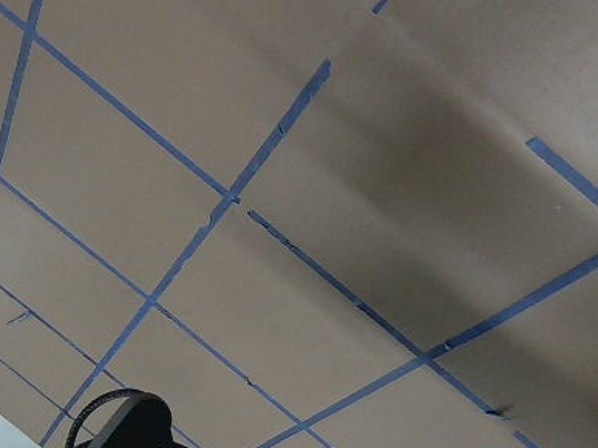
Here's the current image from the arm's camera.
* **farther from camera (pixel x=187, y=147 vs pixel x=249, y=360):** pixel x=249, y=360
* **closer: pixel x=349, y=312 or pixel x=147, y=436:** pixel x=147, y=436
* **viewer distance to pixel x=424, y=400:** 729 millimeters
